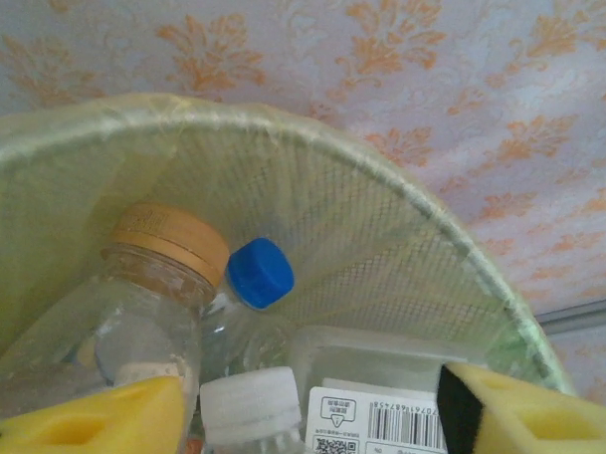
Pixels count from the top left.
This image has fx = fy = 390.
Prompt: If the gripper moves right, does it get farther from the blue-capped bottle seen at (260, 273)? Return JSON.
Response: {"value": true}

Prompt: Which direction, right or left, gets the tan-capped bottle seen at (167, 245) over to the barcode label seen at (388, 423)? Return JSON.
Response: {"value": "right"}

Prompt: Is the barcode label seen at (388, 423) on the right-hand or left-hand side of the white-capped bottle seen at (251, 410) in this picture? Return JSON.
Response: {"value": "right"}

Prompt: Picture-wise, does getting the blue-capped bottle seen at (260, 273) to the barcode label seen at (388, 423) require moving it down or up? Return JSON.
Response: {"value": "down"}

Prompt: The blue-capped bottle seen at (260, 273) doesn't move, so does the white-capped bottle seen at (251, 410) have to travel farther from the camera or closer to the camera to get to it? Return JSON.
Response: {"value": "farther"}

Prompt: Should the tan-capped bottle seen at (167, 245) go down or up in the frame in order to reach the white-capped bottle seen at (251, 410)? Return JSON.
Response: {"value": "down"}

